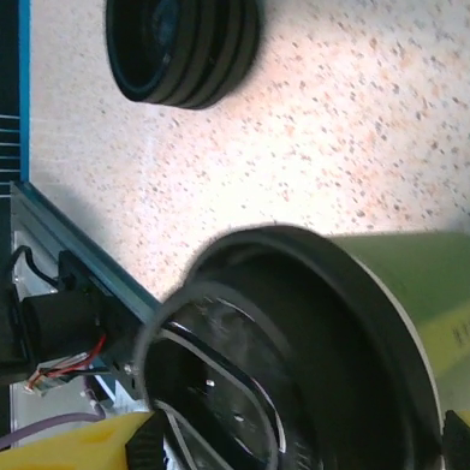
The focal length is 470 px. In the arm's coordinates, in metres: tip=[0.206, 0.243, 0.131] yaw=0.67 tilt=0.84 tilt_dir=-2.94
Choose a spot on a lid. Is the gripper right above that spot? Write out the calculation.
Lid: pixel (305, 387)
Spot straight below the gripper: (302, 434)
Offset right in the picture ≈ 0.002 m
Offset up in the picture ≈ 0.010 m
Picture right, in the arm's axes = (cos(yaw), sin(yaw)) = (cos(0.67), sin(0.67)) = (0.784, 0.621)
Picture up, in the arm's axes = (-sin(yaw), cos(yaw)) = (-0.621, 0.784)
Move = offset right * picture right + offset up * picture up = 0.002 * (0.784, 0.621) + 0.010 * (-0.621, 0.784) = (-0.005, 0.009) m
Goal = tip + move = (0.206, 0.243) + (-0.005, 0.009) = (0.201, 0.252) m
Distance to move = sqrt((-0.005)^2 + 0.009^2) = 0.010 m
Lined up (within 0.02 m)? 0.010 < 0.02, so yes
